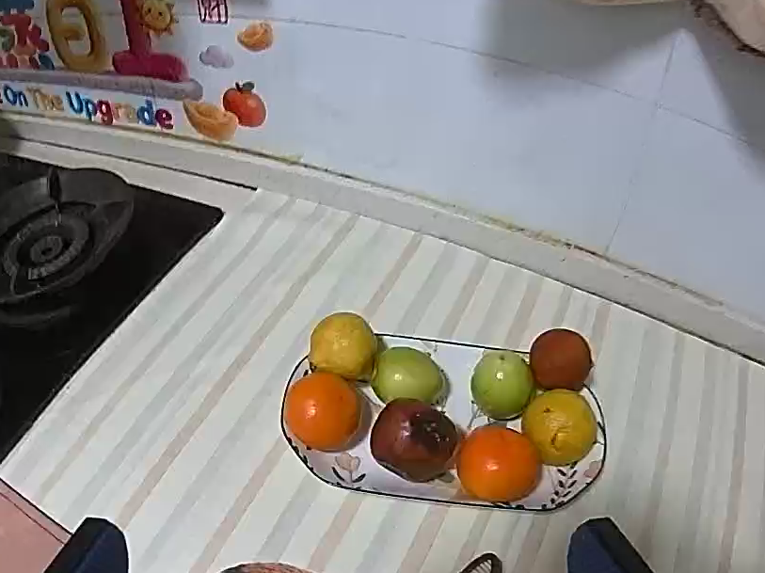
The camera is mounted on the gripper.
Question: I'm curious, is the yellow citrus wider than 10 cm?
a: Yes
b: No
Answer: b

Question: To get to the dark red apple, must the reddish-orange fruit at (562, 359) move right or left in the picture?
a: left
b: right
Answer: a

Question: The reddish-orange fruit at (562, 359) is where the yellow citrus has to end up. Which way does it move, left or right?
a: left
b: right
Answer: b

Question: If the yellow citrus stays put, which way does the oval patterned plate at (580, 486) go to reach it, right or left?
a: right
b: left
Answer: b

